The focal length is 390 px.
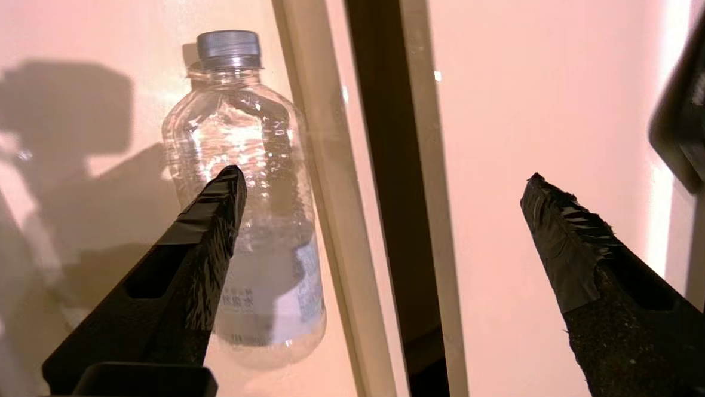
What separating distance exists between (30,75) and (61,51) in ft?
0.06

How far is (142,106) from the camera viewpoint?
0.707ft

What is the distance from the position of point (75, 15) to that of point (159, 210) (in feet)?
0.35

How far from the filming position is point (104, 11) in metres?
0.20

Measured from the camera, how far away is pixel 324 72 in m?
0.21

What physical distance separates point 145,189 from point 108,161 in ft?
0.08

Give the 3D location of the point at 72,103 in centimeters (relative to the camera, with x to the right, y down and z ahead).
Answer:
(-14.8, -5.0, 20.3)

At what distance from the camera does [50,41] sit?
19.5cm

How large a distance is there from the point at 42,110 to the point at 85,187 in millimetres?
43

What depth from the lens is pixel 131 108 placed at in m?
0.21

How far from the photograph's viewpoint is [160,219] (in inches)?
9.00

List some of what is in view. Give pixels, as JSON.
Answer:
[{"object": "bottle", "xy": [253, 144]}]

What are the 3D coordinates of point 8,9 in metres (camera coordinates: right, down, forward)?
(-0.165, -0.091, 0.186)

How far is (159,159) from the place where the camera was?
22.3cm

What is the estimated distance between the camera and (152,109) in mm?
218
